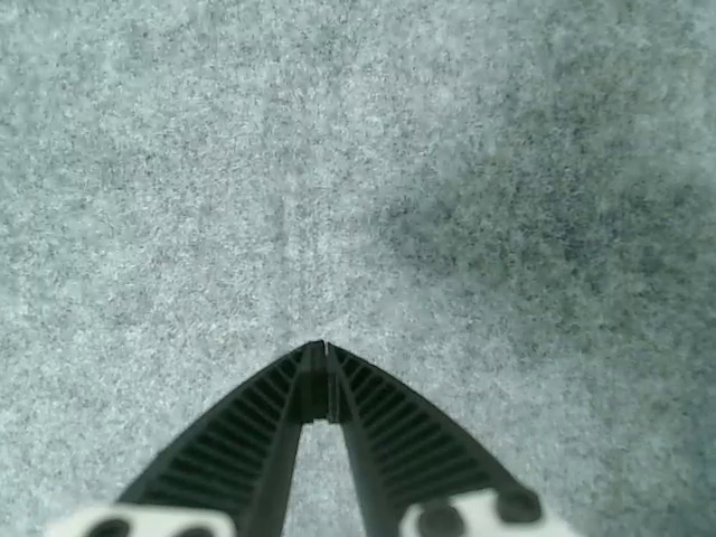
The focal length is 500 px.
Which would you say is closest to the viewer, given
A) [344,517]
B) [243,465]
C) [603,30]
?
[243,465]

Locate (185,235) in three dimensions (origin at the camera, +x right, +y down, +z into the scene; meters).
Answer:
(-0.063, -0.013, 0.186)

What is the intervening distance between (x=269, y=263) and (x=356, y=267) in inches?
1.26

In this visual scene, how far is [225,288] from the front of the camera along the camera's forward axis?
185 millimetres

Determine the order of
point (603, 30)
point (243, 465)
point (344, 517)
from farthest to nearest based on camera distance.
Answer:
point (344, 517), point (603, 30), point (243, 465)

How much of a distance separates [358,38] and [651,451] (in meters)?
0.170

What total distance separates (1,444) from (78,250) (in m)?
0.087

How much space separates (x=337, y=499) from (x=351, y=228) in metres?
0.098

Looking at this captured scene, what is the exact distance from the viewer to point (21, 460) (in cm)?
20.3

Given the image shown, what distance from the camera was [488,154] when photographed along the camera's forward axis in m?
0.170

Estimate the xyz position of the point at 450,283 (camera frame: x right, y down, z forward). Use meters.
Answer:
(0.032, 0.005, 0.175)

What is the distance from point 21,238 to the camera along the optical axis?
0.644 feet

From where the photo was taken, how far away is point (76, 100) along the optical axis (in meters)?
0.188

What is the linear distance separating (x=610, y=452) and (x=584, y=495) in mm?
17

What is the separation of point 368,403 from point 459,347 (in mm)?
79

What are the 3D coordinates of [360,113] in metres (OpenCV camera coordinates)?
(0.001, -0.054, 0.174)

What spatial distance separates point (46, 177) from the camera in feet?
0.632

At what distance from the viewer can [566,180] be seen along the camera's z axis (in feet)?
0.547

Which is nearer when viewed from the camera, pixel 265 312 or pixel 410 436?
pixel 410 436

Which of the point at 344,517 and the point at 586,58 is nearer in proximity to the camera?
the point at 586,58

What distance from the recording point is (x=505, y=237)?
0.561 feet

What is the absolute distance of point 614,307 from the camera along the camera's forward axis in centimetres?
16.8

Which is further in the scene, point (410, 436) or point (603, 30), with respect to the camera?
point (603, 30)
